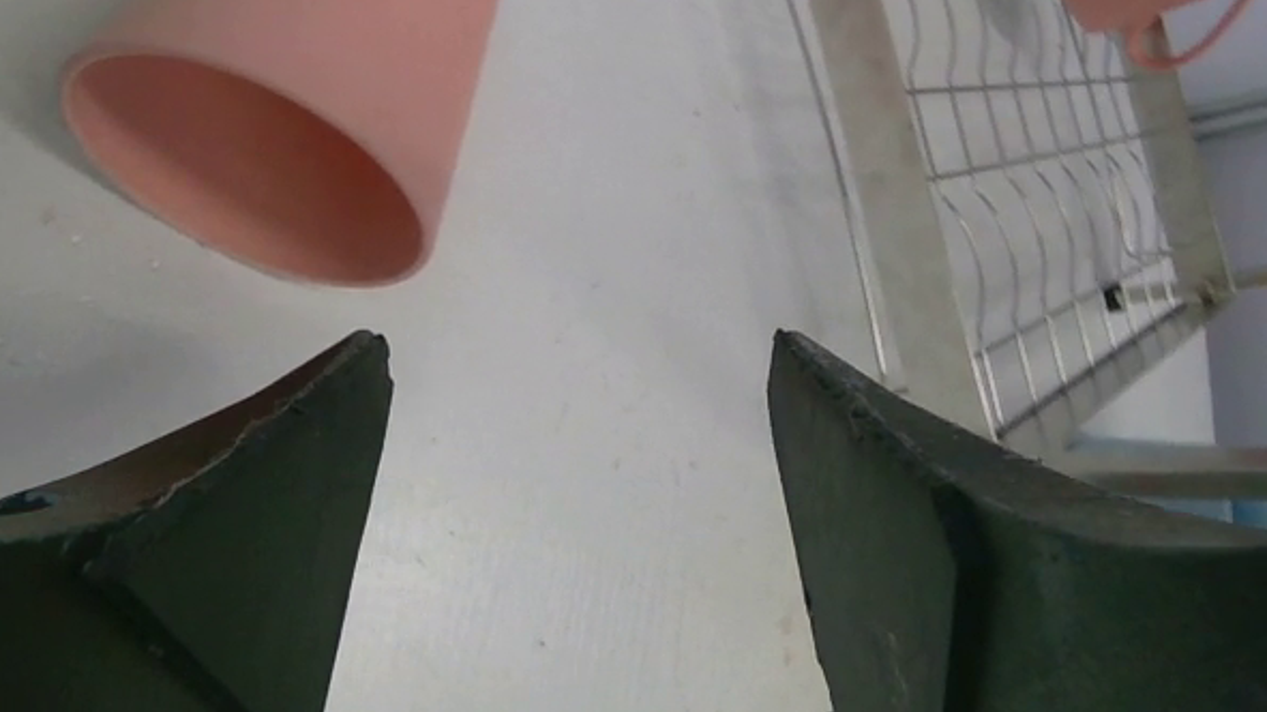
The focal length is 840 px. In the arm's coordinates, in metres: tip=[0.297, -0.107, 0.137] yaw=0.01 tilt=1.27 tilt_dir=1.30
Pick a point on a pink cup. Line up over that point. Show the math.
Pink cup: pixel (292, 24)
Going straight down, the gripper lands at: (312, 398)
Gap right in the picture: about -0.045 m
Gap up in the picture: about 0.062 m
Picture right, in the arm's axes = (cos(yaw), sin(yaw)) = (cos(0.01), sin(0.01)) = (1.000, 0.010)
Picture up, in the arm's axes = (-sin(yaw), cos(yaw)) = (-0.010, 1.000)
Move = gap right * picture right + gap up * picture up = -0.045 * (1.000, 0.010) + 0.062 * (-0.010, 1.000) = (-0.046, 0.062) m
Target = tip + move = (0.297, -0.107) + (-0.046, 0.062) = (0.251, -0.045) m
Distance to move = sqrt((-0.046)^2 + 0.062^2) = 0.077 m
Lined up to begin with (within 0.02 m)? 0.077 >= 0.02, so no
